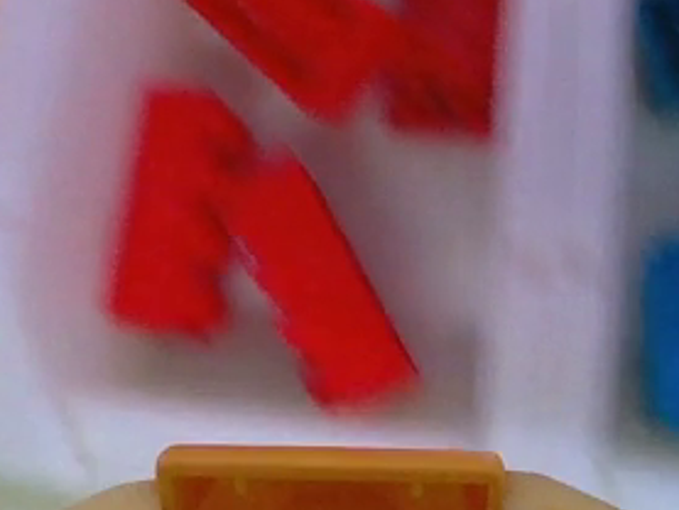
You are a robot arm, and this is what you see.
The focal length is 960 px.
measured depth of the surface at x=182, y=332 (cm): 24.9
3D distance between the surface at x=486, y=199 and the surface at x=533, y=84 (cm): 7.6
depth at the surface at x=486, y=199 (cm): 26.3
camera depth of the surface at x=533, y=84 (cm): 19.0
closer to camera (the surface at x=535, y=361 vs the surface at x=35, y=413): surface at x=535, y=361
